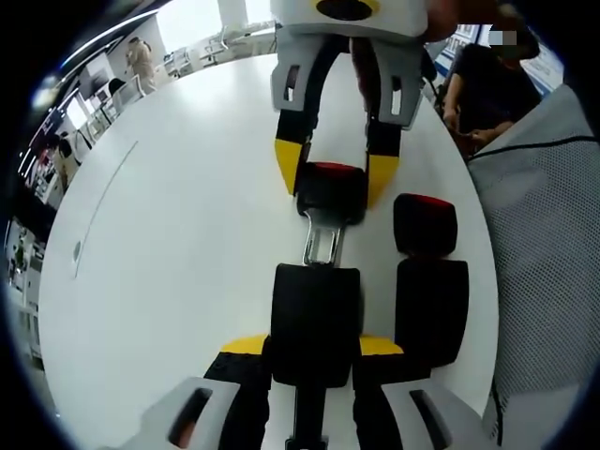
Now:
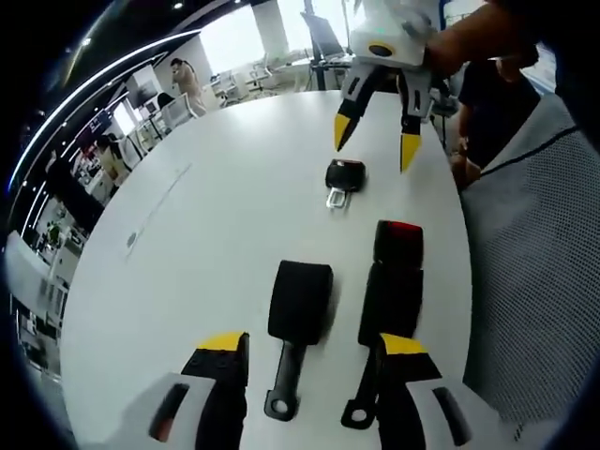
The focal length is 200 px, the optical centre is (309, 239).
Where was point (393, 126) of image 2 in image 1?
hidden
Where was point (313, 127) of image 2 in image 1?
hidden
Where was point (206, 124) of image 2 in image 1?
[153, 99]
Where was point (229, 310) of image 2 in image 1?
[201, 344]
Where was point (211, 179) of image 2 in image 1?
[157, 156]
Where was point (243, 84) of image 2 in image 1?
[197, 60]
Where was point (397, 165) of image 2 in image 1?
hidden
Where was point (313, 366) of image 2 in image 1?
[337, 402]
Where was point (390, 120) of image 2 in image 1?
hidden
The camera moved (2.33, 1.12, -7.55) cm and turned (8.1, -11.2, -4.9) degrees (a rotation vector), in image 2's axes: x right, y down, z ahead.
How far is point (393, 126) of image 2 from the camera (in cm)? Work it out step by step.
Same point in image 1: hidden, so can't triangulate
Estimated depth: about 34.5 cm
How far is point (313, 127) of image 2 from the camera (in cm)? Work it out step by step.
Same point in image 1: hidden, so can't triangulate
Estimated depth: about 37.7 cm
